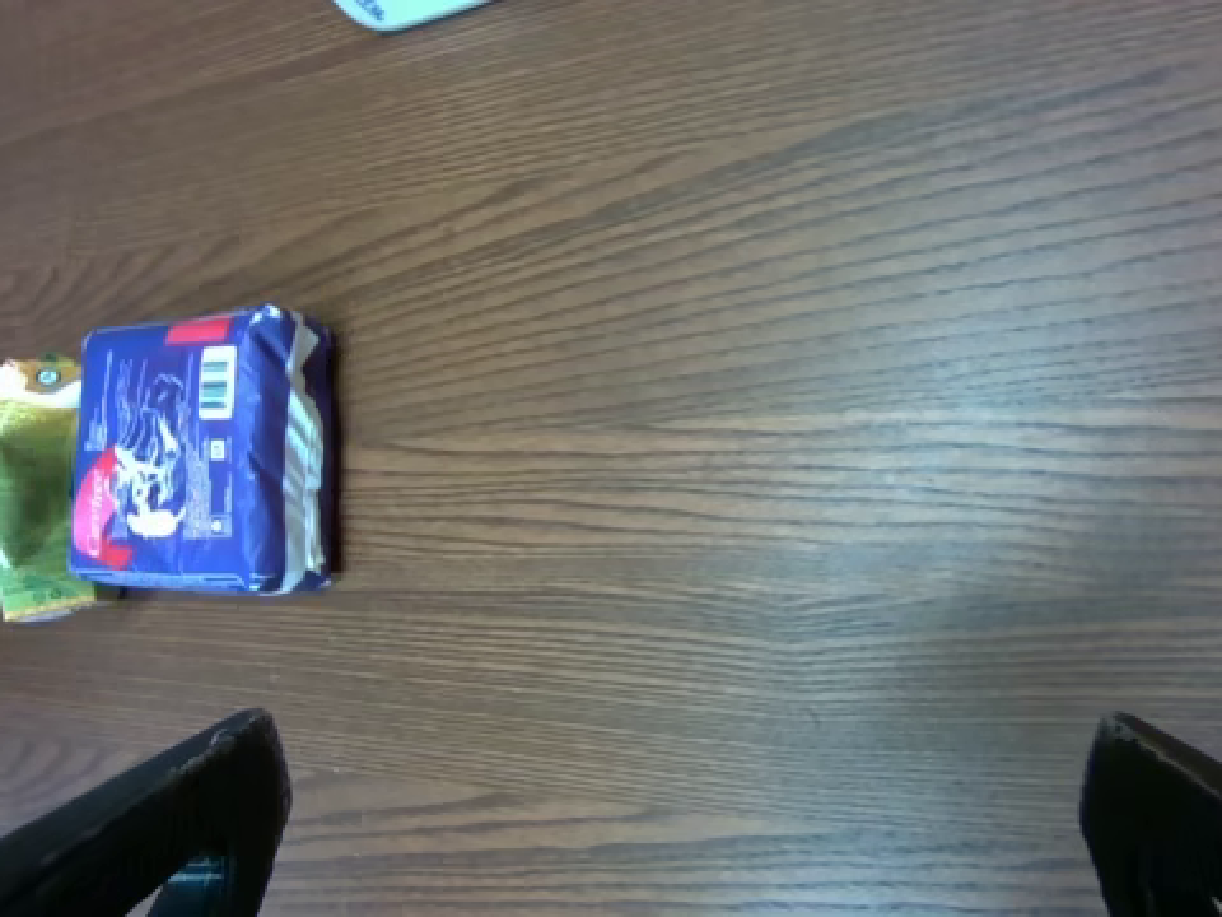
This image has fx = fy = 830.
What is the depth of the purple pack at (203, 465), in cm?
38.4
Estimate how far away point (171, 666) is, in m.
0.449
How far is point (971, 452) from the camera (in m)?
0.316
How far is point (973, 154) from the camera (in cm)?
32.3
